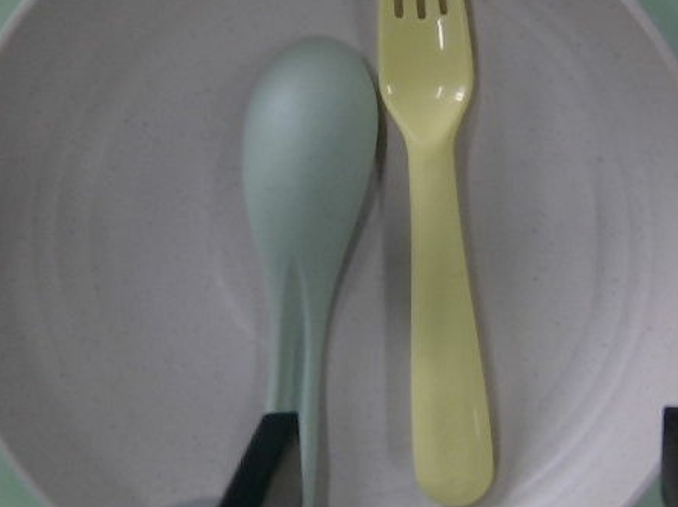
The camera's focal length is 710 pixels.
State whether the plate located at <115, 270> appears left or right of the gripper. left
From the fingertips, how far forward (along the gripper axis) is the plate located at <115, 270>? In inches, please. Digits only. 2
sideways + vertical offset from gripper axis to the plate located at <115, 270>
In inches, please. left: 4 and up: 1
